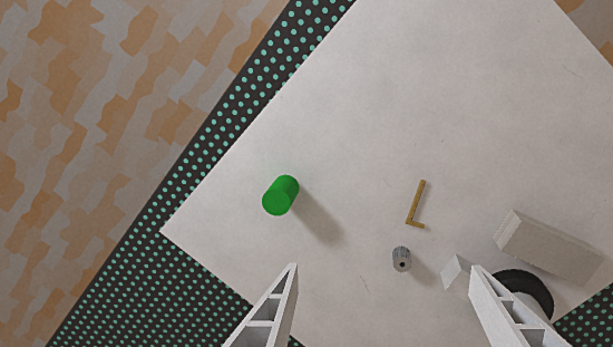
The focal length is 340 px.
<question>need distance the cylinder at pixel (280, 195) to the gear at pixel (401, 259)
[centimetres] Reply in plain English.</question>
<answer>Close to 16.1 cm.</answer>
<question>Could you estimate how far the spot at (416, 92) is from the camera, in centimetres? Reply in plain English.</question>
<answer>The depth is 35.6 cm.</answer>
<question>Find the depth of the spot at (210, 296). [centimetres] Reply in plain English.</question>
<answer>Its depth is about 50.8 cm.</answer>
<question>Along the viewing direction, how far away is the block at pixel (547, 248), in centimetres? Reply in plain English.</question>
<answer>35.2 cm, roughly.</answer>
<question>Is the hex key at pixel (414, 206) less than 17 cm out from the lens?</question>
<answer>no</answer>
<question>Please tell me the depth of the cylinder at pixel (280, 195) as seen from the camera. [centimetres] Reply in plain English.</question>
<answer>Somewhere near 38.1 cm.</answer>
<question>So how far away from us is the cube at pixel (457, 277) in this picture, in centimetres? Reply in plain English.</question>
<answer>Maybe 38.5 cm.</answer>
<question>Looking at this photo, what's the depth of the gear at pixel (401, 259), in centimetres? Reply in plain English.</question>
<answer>Looks like 40.2 cm.</answer>
